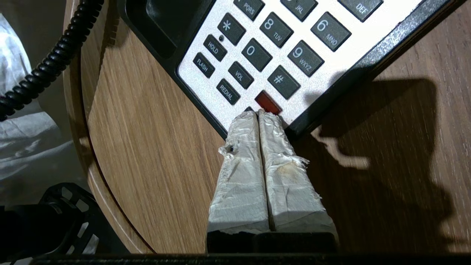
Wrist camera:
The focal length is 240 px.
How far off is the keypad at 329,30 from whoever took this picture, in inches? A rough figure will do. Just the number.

4

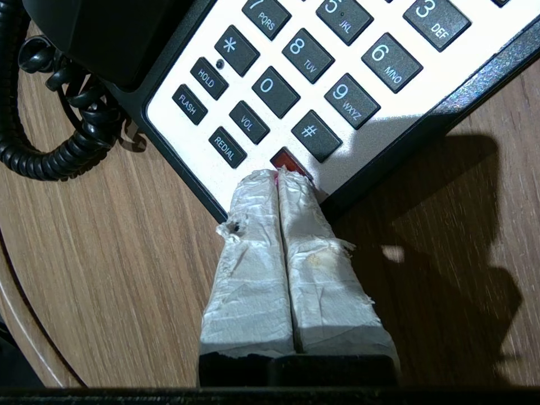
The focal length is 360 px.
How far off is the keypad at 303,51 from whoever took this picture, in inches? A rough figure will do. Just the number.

5

